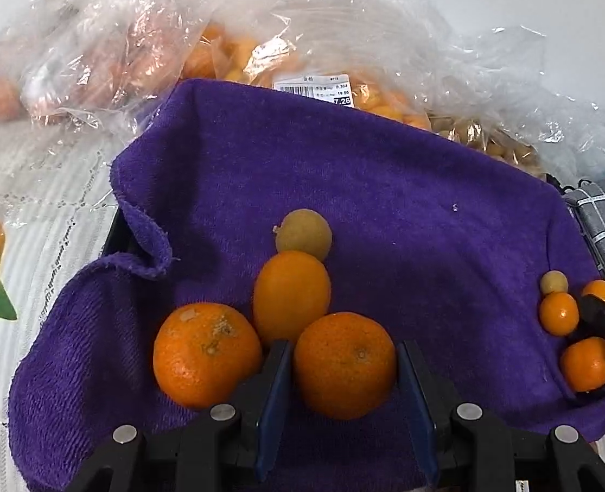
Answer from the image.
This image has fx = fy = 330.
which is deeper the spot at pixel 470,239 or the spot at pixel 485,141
The spot at pixel 485,141.

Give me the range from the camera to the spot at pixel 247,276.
6.1 inches.

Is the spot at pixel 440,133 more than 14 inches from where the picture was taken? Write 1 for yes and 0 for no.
0

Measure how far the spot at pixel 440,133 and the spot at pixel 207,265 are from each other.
9.0 inches.

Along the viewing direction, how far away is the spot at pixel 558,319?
6.6 inches.

